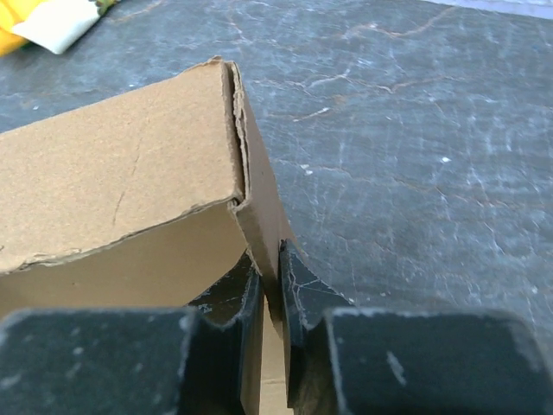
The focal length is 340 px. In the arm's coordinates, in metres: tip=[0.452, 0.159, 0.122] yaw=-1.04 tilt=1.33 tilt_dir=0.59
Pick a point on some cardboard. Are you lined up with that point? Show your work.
Cardboard: at (136, 194)
Spot straight below the gripper: (272, 246)
Offset right in the picture ≈ -0.028 m
Offset up in the picture ≈ -0.001 m
Picture right, in the arm's axes = (cos(yaw), sin(yaw)) = (cos(-1.04), sin(-1.04)) = (0.506, -0.862)
Picture up, in the arm's axes = (-sin(yaw), cos(yaw)) = (0.862, 0.506)
Move = offset right × picture right + offset up × picture up = -0.028 × (0.506, -0.862) + (-0.001) × (0.862, 0.506) = (-0.015, 0.024) m
New position = tip + move = (0.452, 0.159) + (-0.015, 0.024) = (0.437, 0.183) m
Distance to move = √((-0.015)² + 0.024²) = 0.028 m
Lined up (within 0.02 m)? 0.028 ≥ 0.02, so no
